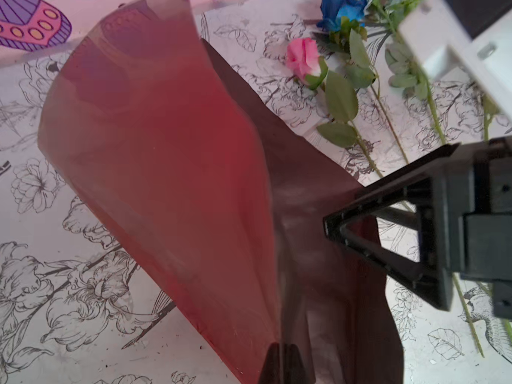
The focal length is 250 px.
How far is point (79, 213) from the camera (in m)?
0.298
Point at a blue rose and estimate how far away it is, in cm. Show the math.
Location: (333, 14)
Opposite edges: (322, 13), (363, 13)
Apparent span = 363 - 322 = 41 px
Real span ≈ 5.9 cm
Depth = focal length * real span / apparent span = 250 * 5.9 / 41 = 36.0 cm
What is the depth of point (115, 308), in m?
0.279
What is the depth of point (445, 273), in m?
0.117
